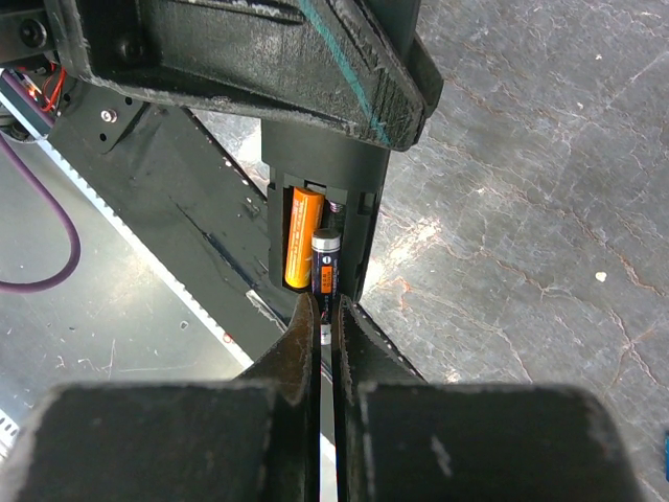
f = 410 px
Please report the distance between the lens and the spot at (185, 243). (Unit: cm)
Approximately 34.4 cm.

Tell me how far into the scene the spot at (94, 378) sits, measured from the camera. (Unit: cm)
Approximately 43.6 cm.

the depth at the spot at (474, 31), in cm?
Approximately 24.1 cm.

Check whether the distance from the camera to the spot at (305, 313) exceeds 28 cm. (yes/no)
No.

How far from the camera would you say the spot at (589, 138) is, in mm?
Approximately 244 mm.

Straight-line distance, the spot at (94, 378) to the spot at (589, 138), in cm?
Approximately 49.8 cm.

